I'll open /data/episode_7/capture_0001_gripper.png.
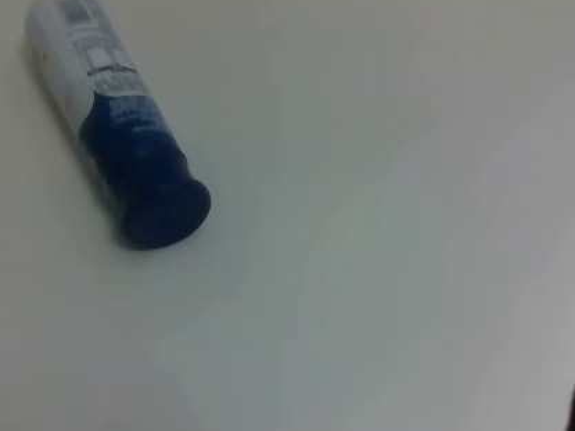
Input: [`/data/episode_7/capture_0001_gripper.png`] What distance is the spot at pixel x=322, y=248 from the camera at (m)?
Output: ~0.456 m
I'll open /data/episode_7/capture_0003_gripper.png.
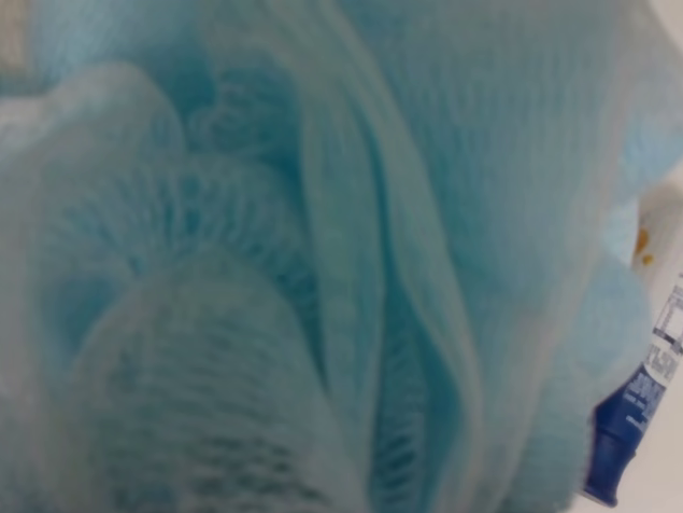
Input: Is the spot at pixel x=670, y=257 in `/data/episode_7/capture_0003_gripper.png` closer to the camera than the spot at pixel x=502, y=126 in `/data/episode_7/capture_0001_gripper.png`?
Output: yep
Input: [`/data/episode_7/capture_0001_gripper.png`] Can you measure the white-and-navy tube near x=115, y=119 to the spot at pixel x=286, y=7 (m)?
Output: ~0.177 m
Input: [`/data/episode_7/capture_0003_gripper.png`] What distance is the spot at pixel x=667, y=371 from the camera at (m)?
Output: ~0.356 m
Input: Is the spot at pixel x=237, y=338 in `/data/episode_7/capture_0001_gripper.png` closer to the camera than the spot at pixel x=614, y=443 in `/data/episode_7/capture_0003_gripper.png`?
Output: nope
